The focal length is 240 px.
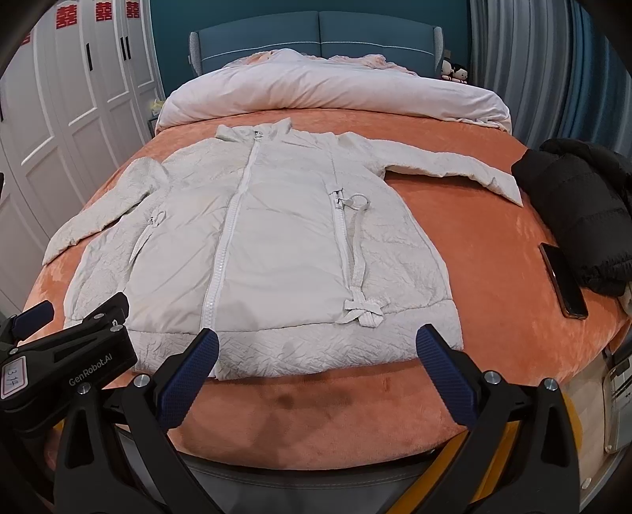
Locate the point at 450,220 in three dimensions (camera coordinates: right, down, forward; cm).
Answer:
(21.9, -6.2, 35.3)

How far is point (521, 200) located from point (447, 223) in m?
0.272

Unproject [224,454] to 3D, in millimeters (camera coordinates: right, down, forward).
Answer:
(-84, 180, 159)

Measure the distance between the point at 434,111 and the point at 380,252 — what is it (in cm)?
93.6

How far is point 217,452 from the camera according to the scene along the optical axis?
16.0 cm

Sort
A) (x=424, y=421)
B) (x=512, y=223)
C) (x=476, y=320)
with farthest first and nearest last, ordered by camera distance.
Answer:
(x=512, y=223) → (x=476, y=320) → (x=424, y=421)

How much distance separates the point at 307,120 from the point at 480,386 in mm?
845

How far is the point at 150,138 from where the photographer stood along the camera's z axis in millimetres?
1521

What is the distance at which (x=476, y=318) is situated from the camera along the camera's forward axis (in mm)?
237

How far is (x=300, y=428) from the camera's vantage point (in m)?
0.179

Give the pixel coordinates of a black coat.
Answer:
(584,209)

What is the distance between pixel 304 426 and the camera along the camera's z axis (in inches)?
7.12

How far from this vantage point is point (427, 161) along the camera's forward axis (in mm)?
447

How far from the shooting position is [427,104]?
790mm

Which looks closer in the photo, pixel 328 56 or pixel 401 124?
pixel 401 124

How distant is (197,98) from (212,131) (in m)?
0.294

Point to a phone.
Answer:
[563, 280]

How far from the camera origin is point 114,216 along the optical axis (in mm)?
408
